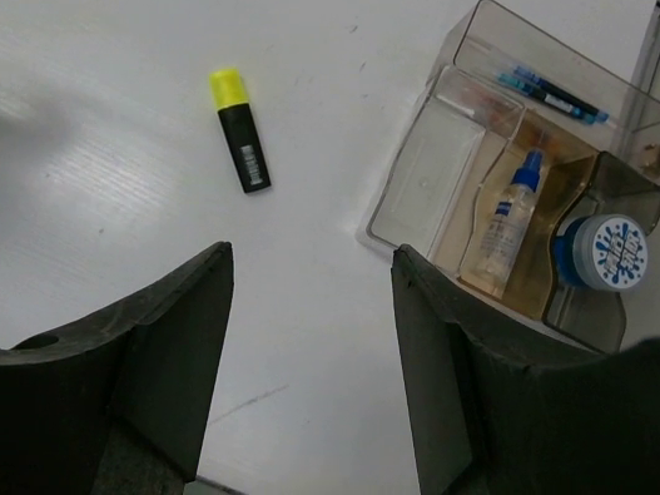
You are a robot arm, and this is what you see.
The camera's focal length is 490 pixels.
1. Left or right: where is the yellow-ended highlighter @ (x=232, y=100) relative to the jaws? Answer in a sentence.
Compared with the jaws, the yellow-ended highlighter @ (x=232, y=100) is off to the left.
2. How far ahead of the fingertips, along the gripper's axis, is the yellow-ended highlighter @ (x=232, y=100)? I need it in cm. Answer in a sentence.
Projected onto the approach axis, the distance from the fingertips to the yellow-ended highlighter @ (x=232, y=100) comes to 23.8 cm.
